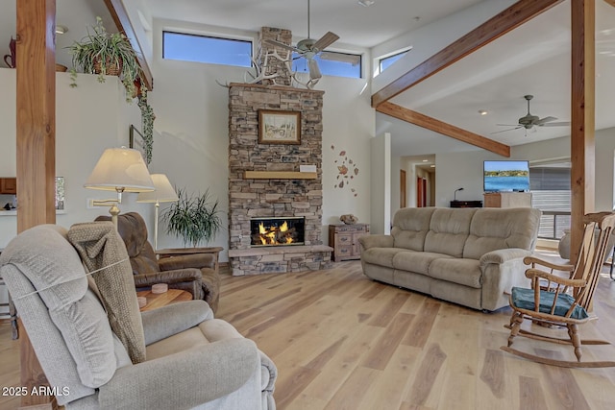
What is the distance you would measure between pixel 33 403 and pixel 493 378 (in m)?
2.68

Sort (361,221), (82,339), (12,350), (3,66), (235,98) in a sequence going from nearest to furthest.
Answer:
(82,339) < (12,350) < (3,66) < (235,98) < (361,221)

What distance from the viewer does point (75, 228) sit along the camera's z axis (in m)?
1.34

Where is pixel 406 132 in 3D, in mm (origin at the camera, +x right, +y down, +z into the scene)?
(2368, -1739, 8484)

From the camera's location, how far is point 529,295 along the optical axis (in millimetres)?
2865

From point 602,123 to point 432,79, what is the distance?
364 centimetres

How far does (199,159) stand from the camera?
6258 mm

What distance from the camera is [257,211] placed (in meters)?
6.06

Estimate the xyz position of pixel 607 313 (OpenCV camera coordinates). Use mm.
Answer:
(3043, 1100, 3611)

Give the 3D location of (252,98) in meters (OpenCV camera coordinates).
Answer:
(-0.93, -1.80, 6.01)

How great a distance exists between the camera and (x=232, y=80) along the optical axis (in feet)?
21.1

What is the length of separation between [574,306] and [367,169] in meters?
5.11

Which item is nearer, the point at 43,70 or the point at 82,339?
the point at 82,339

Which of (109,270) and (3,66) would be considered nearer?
(109,270)

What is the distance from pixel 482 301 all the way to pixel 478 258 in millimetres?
673

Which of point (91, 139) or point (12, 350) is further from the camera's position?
point (91, 139)

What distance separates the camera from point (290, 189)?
20.6 ft

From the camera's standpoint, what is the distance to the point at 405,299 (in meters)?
4.23

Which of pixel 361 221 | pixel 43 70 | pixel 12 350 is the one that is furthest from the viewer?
pixel 361 221

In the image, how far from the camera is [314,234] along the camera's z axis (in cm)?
638

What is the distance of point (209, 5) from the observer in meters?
5.52

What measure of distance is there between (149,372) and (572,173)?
3.95m

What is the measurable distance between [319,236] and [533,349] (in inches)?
157
